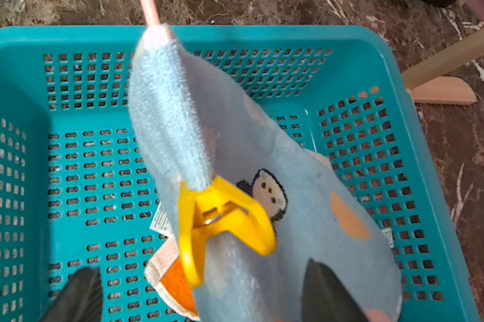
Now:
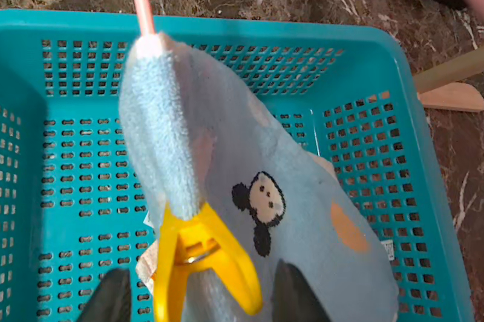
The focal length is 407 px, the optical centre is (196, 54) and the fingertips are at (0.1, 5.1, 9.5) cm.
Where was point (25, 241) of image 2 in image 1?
[35, 252]
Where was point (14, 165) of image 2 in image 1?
[21, 178]
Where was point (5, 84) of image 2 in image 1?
[10, 100]
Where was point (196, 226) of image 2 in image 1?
[211, 193]
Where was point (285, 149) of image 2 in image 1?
[283, 147]
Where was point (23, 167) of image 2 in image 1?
[30, 179]
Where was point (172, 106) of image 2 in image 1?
[181, 88]
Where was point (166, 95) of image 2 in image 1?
[174, 78]
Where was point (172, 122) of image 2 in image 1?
[182, 102]
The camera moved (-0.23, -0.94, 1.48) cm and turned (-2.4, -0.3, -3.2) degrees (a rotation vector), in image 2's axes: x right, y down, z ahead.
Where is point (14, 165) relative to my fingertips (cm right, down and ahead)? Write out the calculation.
Same point in image 1: (21, 178)
Lens distortion: small, but non-square pixels can throw off triangulation
Depth by eye ≈ 30.4 cm
Right of the camera ≈ -13.6 cm
Down from the camera ≈ 7.7 cm
Offset = (right, down, depth) - fingertips = (-13.6, 7.7, 30.4) - (0.1, 5.1, 9.5) = (-13.7, 2.6, 20.9) cm
Between the fingers? no
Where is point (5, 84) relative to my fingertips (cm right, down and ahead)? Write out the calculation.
Same point in image 1: (10, 100)
Lens distortion: small, but non-square pixels can throw off triangulation
Depth by eye ≈ 29.0 cm
Right of the camera = (x - centre x) · depth / focal length = (5 - 196) · 29.0 / 407 = -13.6 cm
Down from the camera = (y - centre y) · depth / focal length = (84 - 54) · 29.0 / 407 = 2.1 cm
Offset = (right, down, depth) - fingertips = (-13.6, 2.1, 29.0) - (0.1, 5.1, 9.5) = (-13.7, -3.0, 19.5) cm
Between the fingers? no
